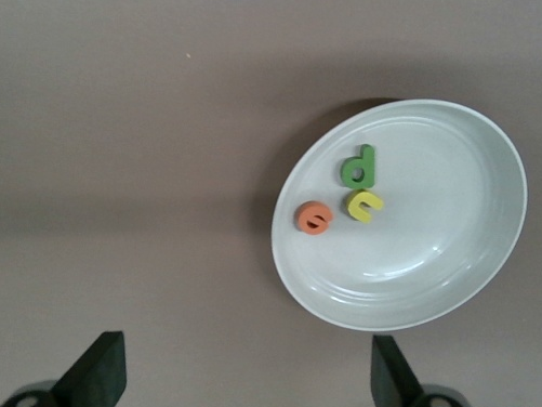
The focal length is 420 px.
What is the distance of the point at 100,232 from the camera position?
0.32m

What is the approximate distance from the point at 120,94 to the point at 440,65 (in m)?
0.22

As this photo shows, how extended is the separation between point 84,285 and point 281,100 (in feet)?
0.71

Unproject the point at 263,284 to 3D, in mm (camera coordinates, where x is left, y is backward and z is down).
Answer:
(6, -357, 68)

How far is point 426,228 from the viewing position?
34.2 cm

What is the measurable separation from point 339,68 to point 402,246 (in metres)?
0.16

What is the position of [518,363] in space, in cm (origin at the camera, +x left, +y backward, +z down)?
(-25.4, -42.5, 16.4)

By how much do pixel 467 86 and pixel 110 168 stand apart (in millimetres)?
264

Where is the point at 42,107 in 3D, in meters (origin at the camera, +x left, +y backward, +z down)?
(0.152, -0.279, -0.064)

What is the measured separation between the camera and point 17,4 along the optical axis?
25.2 centimetres

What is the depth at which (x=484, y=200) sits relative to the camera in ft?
1.08

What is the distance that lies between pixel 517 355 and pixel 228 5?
0.42 meters

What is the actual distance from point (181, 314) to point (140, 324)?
3.7 cm

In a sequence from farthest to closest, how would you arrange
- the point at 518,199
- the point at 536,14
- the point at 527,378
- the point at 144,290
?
the point at 527,378 > the point at 144,290 > the point at 518,199 > the point at 536,14

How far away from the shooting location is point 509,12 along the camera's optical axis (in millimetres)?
276

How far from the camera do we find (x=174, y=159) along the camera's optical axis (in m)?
0.30

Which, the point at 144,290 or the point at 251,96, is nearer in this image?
the point at 251,96

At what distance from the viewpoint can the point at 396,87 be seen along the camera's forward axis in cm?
29.2

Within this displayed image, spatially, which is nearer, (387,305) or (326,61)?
(326,61)

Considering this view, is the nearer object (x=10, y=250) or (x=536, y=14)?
(x=536, y=14)

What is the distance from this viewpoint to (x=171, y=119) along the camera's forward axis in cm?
29.0

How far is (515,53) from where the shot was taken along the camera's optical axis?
28.8 cm

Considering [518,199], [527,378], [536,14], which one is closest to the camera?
[536,14]
